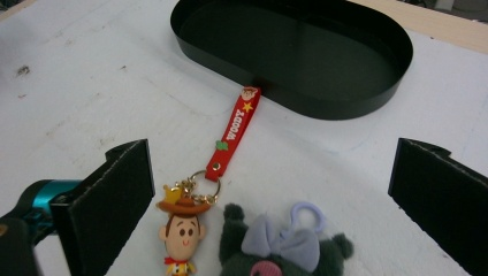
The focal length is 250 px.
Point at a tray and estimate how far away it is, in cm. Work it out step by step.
Pixel: (299, 54)
Opposite edges: (192, 60), (411, 60)
Apparent size = 411 − 192 = 219 px
Actual size ≈ 23.9 cm
Depth = focal length × actual size ÷ apparent size = 250 × 23.9 ÷ 219 = 27.3 cm
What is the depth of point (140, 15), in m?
0.388
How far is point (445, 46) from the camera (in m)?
0.281
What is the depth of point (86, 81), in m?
0.324
